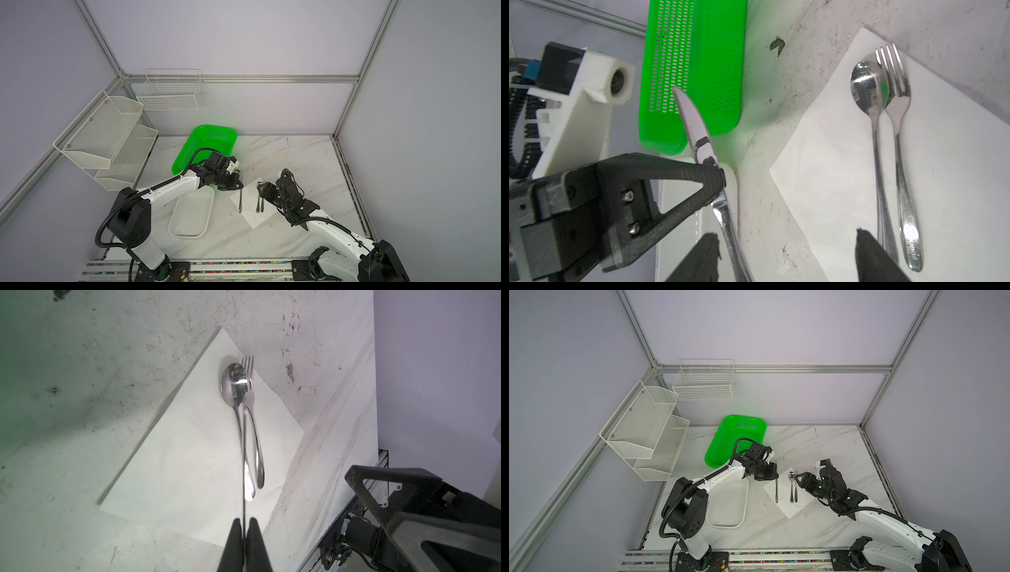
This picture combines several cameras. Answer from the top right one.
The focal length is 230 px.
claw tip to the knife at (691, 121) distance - 129 millimeters
